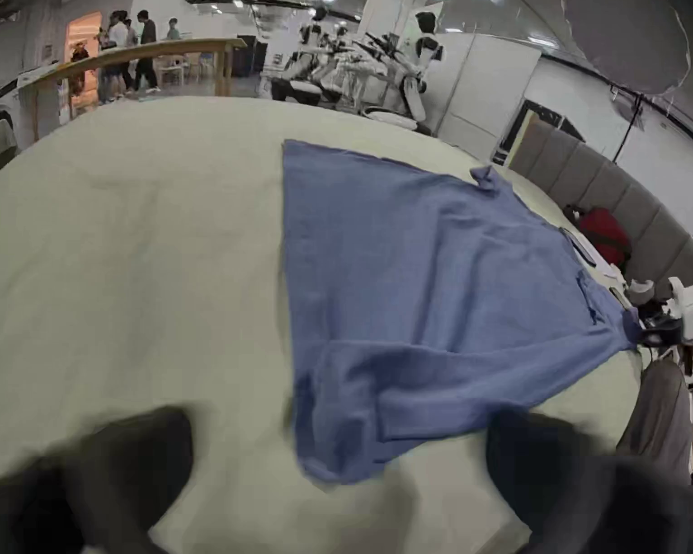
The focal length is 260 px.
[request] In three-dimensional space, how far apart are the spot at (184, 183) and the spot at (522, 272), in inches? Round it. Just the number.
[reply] 17
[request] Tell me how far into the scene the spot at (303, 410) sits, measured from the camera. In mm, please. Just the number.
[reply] 120
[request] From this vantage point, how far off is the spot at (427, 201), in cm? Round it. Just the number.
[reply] 34
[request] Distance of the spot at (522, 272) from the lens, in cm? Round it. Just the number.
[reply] 29
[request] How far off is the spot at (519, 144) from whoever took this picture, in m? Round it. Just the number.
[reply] 1.06
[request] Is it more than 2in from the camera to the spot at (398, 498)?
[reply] yep
